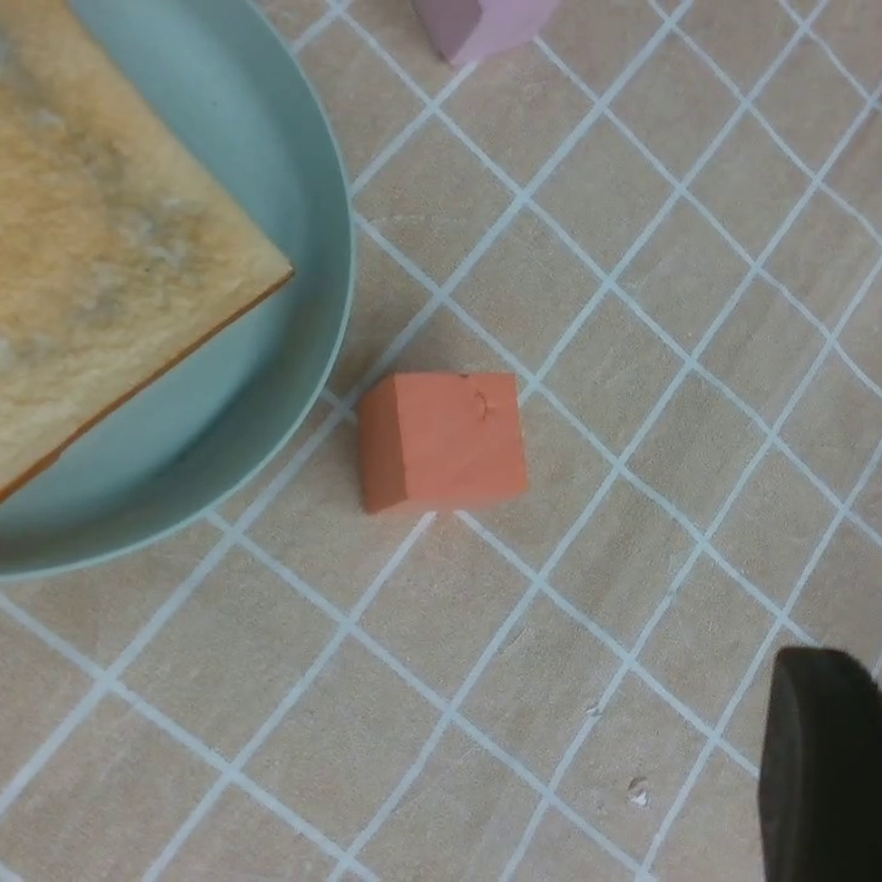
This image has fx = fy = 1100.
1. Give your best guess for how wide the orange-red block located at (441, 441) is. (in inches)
1.8
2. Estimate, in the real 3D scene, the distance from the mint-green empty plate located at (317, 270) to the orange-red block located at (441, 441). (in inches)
2.5
